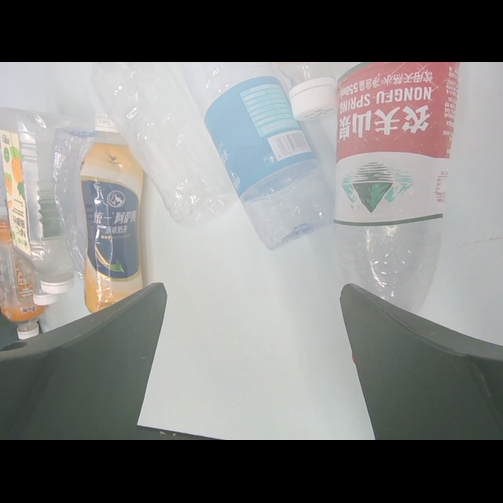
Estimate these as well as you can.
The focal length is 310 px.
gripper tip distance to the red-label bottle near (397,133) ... 106 mm
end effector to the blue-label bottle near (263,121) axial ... 109 mm
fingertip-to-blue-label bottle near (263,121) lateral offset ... right 7 mm
